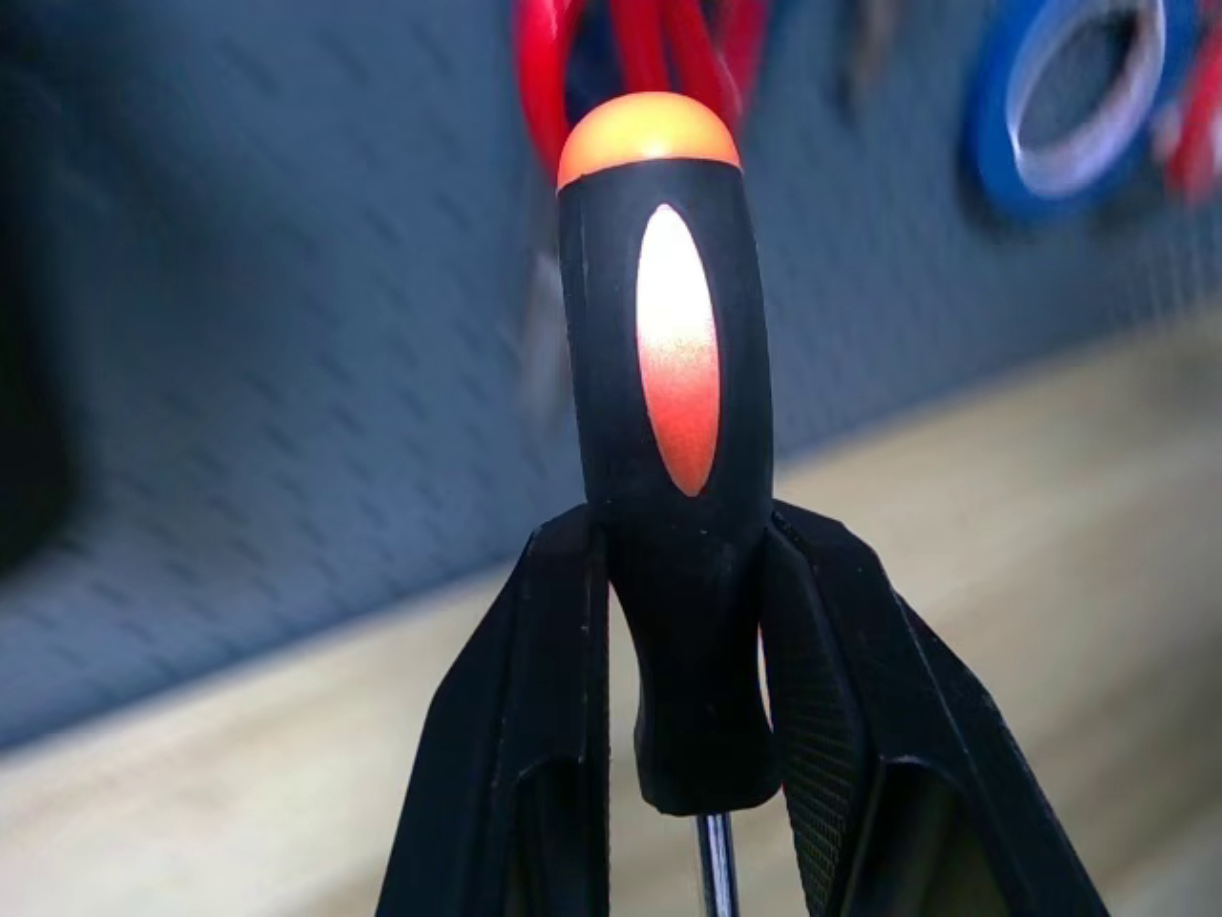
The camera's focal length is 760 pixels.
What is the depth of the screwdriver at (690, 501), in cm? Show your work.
Physical span: about 2.2 cm
Edges: (592, 512), (769, 494)
Apparent span = sqrt((769 - 592)^2 + (512 - 494)^2) = 178 px
Depth = focal length * physical span / apparent span = 760 * 2.2 / 178 = 9.4 cm
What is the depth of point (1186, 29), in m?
0.325
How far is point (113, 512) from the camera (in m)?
0.273
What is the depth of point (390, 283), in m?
0.262
